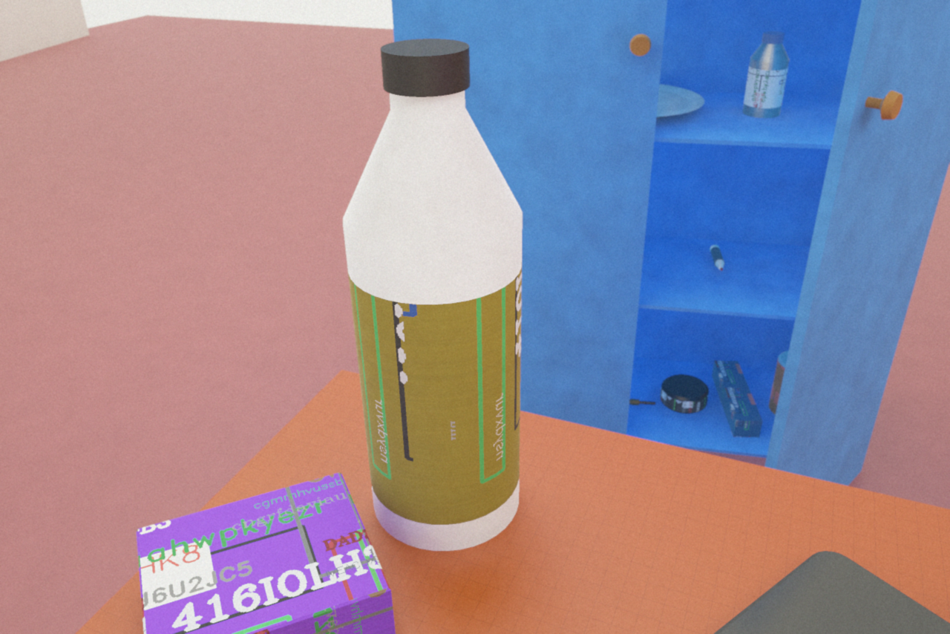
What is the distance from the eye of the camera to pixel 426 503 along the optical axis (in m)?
0.324

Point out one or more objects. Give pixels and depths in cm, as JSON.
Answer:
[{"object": "bottle", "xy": [436, 309], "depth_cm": 27.8}]

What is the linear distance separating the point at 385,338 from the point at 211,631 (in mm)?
116

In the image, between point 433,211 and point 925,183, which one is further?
point 925,183

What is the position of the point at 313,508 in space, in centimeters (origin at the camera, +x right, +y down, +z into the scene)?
(-6.5, 7.7, 32.0)

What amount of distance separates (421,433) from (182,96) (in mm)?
3671

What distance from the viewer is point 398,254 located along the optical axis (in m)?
0.270

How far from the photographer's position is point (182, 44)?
4.665 m

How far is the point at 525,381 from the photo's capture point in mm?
1344

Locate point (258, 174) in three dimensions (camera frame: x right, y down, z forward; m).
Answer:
(-0.722, -0.477, 2.645)

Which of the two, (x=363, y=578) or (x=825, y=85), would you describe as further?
(x=825, y=85)

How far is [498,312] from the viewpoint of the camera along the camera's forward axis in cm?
29.0

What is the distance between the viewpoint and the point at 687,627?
0.300 m

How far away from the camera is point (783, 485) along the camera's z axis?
36.8 centimetres

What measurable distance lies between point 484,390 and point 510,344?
0.020 metres

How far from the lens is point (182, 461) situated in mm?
1360

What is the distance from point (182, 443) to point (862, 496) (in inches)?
49.57

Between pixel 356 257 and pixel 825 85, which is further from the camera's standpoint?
pixel 825 85
